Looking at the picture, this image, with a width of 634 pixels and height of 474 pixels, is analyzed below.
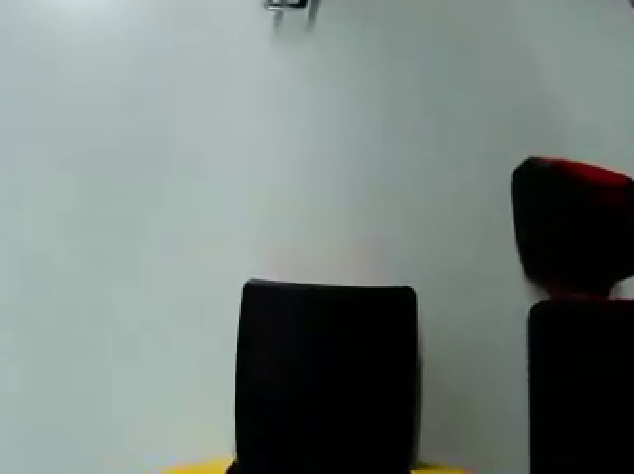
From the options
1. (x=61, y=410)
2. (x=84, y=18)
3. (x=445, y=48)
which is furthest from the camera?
(x=84, y=18)

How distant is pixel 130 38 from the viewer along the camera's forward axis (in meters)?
0.20

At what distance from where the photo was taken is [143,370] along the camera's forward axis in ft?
0.44

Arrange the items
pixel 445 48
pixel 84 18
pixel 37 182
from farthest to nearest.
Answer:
pixel 84 18 → pixel 445 48 → pixel 37 182

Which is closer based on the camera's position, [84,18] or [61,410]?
[61,410]

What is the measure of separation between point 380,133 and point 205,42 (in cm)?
10.6

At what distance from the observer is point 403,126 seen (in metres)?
0.17

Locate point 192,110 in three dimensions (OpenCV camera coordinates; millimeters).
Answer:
(-57, -59, 172)

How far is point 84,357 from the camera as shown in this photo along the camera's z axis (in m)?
0.14

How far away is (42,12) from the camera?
0.22 m

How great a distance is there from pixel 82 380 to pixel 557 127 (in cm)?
24.0

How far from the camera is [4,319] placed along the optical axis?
141mm

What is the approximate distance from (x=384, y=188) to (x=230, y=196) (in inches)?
2.39

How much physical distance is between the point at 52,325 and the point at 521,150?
0.22 metres

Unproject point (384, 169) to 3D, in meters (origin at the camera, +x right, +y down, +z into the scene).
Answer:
(0.027, -0.027, 0.159)

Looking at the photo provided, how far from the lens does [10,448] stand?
0.12 meters

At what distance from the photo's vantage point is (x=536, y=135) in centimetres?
16.6

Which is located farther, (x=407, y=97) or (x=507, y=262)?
(x=407, y=97)

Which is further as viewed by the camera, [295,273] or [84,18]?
[84,18]

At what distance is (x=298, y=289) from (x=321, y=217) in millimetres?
51

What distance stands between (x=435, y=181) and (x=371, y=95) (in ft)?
0.16

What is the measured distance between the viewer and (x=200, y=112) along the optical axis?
17.2 cm

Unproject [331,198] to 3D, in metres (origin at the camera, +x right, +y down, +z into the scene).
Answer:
(0.006, -0.015, 0.155)
